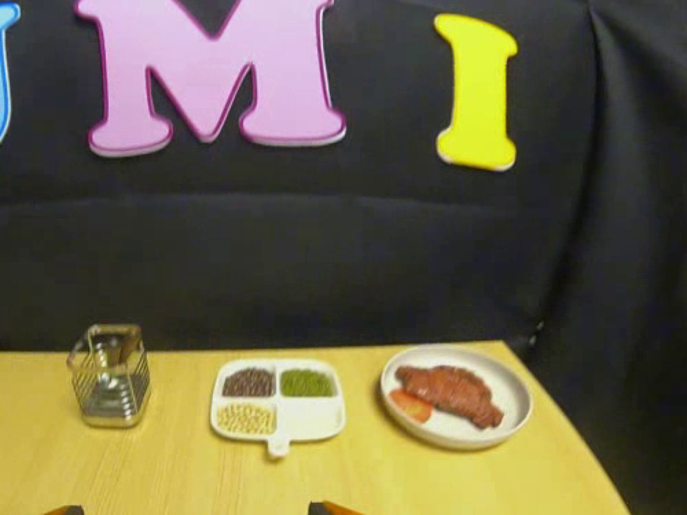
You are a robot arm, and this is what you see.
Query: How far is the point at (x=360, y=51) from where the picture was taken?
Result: 0.599 m
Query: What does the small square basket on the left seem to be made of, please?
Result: It seems to be made of shiny metal wire.
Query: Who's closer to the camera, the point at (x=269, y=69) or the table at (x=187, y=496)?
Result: the table at (x=187, y=496)
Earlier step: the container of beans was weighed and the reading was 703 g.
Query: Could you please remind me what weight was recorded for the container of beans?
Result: The recorded weight was 703 g.
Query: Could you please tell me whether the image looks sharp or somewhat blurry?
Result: Somewhat blurry.
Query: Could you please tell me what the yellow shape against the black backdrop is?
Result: It is a letter I.
